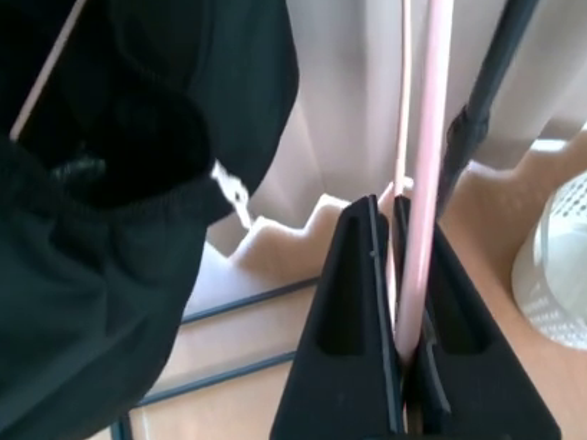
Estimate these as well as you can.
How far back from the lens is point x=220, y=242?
about 45.6 in
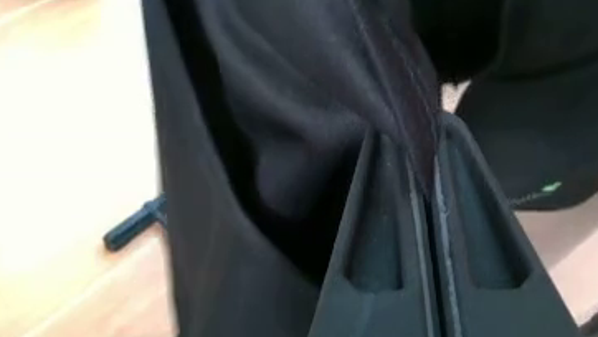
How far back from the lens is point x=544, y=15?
about 14.0 in
